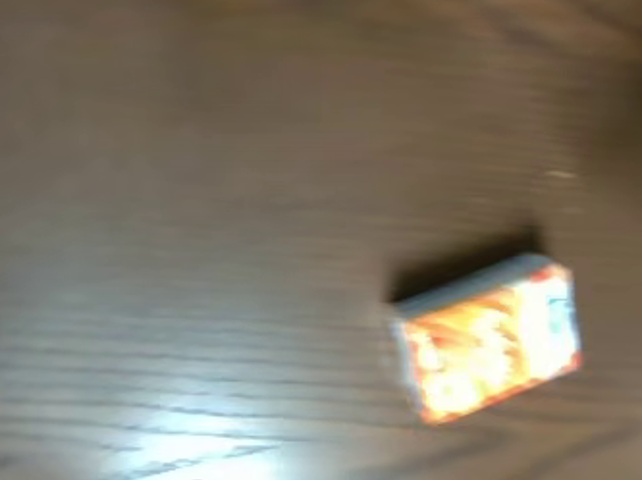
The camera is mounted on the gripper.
(1) How wide do my fingers need to spread to hold the small orange packet at (488,340), in cm? Tell me briefly.
Solution: Best guess: 5.4 centimetres.
(2) How much does the small orange packet at (488,340) measure along its longest side, in cm? Tell me briefly.
Solution: Roughly 8.0 centimetres.
